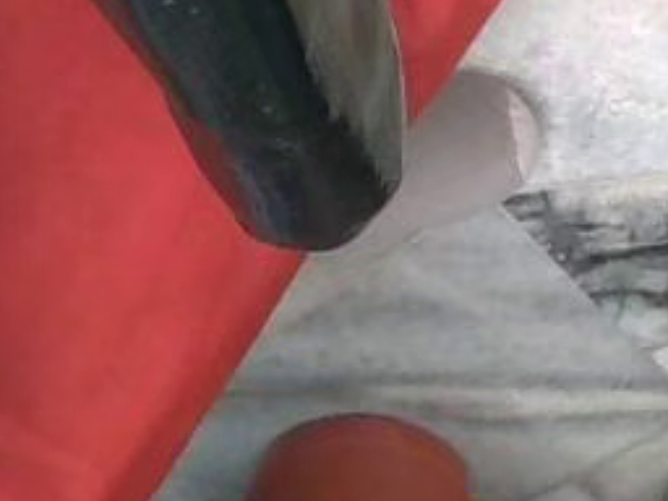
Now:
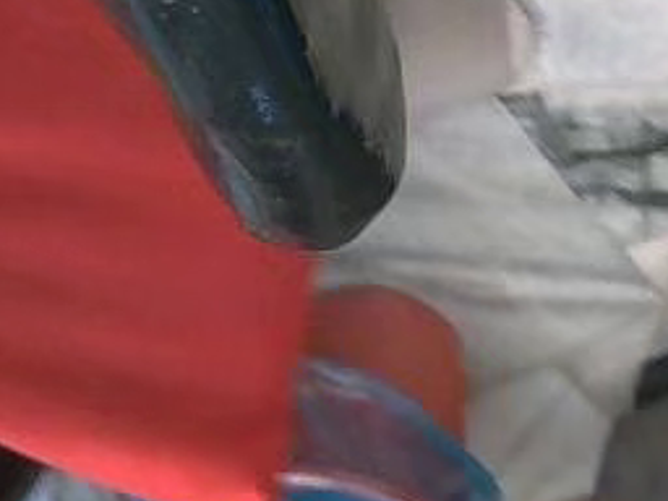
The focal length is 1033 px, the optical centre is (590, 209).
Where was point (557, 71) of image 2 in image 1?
[567, 167]
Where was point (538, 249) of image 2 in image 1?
[552, 363]
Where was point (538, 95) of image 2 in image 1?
[547, 195]
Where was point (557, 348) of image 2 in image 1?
[576, 464]
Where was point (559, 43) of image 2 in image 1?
[569, 135]
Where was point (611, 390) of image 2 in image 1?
out of view
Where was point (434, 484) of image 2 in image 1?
out of view
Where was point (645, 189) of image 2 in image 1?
out of view
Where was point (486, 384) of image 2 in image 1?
out of view
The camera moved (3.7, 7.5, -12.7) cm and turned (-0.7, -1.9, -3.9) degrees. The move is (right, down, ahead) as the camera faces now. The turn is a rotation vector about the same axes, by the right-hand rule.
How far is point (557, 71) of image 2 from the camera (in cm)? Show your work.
In image 1: (567, 167)
Lens distortion: small
Without the rotation = (567, 167) rotated by (0.7, 1.9, 3.9) degrees = (605, 154)
Shift in y = 154 − 71 = 83 px
Pixels from centre = 154 − 209 = -55 px
Depth = (focal length × move down − pixels from centre × move ahead) ÷ shift = (1033 × 7.5 − (-55) × (-12.7)) ÷ 83 = (7747.5 − 698.5) ÷ 83 = 7049 ÷ 83 = 84.9 cm
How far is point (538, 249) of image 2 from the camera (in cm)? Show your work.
In image 1: (552, 363)
Lens distortion: small
Without the rotation = (552, 363) rotated by (0.7, 1.9, 3.9) degrees = (576, 348)
Shift in y = 348 − 249 = 99 px
Pixels from centre = 348 − 209 = 139 px
Depth = (focal length × move down − pixels from centre × move ahead) ÷ shift = (1033 × 7.5 − 139 × (-12.7)) ÷ 99 = (7747.5 − (-1765.3)) ÷ 99 = 9512.8 ÷ 99 = 96.1 cm
